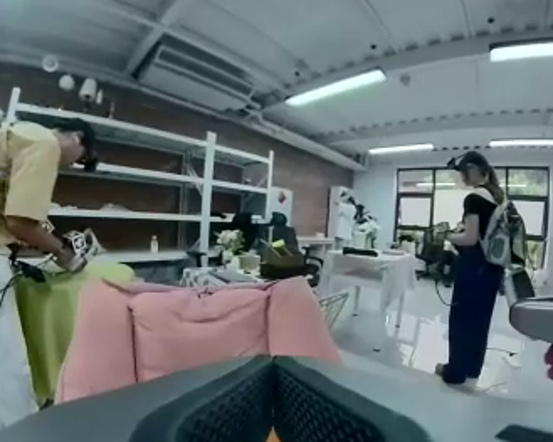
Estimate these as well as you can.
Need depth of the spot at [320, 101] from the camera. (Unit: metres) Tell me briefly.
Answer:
About 3.5 m.
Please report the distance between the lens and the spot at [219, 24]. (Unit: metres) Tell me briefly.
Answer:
2.0 m from the camera.
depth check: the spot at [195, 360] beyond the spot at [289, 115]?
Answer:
no
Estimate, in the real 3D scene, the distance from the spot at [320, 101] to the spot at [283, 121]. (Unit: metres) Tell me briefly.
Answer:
Estimated: 1.0 m.
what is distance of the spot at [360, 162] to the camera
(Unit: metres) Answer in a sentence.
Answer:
It's roughly 5.6 m from the lens.
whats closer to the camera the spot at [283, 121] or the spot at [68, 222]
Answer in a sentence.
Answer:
It looks like the spot at [68, 222] is nearer.
